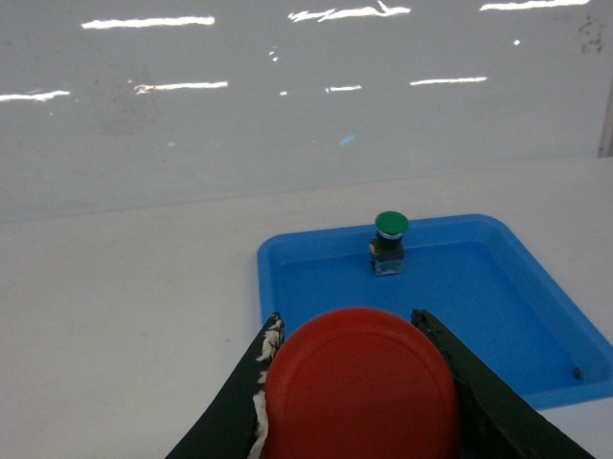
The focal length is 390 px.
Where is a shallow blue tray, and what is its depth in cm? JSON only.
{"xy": [469, 273], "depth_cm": 47.8}
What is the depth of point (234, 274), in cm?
48.2
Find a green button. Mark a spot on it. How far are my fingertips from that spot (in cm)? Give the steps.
Where the fingertips would meet: at (349, 328), depth ~ 10.0 cm
Green button: at (390, 222), depth ~ 43.3 cm
Ahead = object depth - fingertip depth = 43.3 - 10.0 = 33.3 cm
Right of the fingertips ~ 7.5 cm
Down from the fingertips ~ -4.4 cm
Total distance = sqrt(ahead**2 + right**2 + down**2) = sqrt(33.3**2 + 7.5**2 + (-4.4)**2) = 34.4 cm
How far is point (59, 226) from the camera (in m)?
0.569
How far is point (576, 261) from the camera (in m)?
0.497
